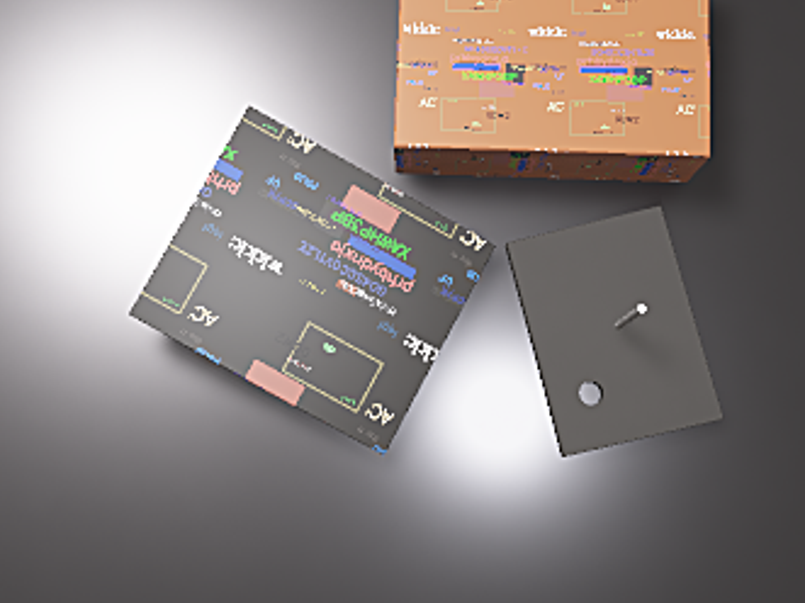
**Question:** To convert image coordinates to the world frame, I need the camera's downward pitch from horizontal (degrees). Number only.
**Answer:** 82

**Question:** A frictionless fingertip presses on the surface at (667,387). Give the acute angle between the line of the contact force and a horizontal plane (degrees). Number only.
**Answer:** 90

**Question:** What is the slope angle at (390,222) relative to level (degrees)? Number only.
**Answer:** 12

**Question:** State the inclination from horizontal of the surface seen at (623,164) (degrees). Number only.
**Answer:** 89

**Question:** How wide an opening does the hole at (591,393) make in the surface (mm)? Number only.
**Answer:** 13

